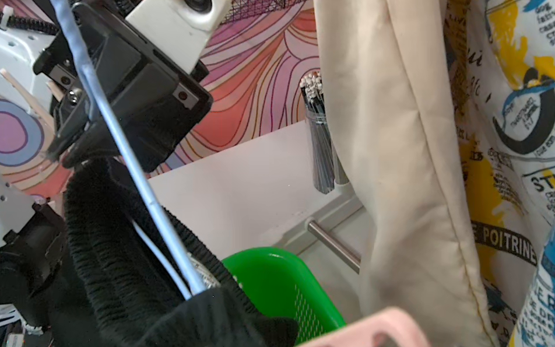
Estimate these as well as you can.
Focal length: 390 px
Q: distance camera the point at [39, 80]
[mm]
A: The point at [39, 80] sits about 344 millimeters away.
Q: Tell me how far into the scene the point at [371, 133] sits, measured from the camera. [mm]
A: That's 221 millimeters.
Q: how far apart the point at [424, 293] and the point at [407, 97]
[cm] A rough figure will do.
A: Estimated: 14 centimeters.
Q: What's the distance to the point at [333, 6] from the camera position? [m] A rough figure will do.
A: Estimated at 0.21 meters.
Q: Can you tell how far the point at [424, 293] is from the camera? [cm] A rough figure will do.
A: Estimated at 27 centimeters.
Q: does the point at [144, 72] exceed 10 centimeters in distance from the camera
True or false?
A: true
